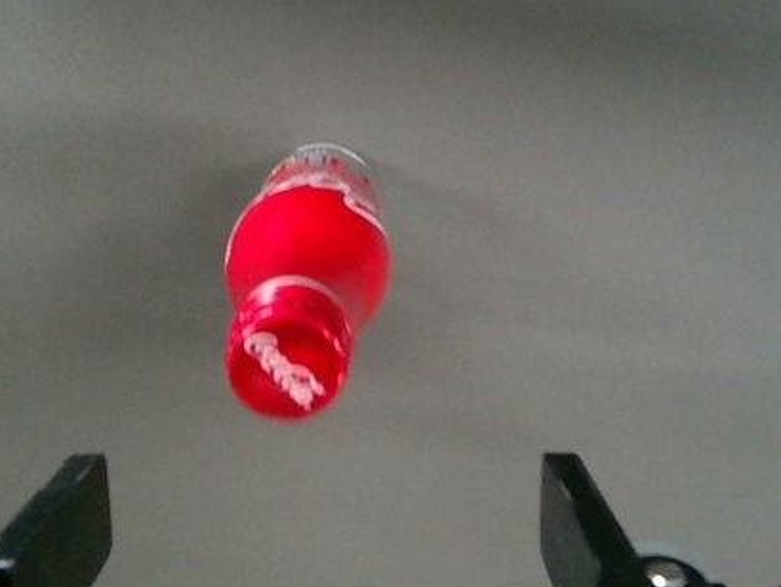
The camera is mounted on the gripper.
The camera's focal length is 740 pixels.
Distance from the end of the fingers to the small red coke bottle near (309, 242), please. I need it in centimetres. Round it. approximately 6 cm
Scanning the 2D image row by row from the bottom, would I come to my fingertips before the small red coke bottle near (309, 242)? yes
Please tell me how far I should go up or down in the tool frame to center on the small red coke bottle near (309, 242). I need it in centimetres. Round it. up 4 cm
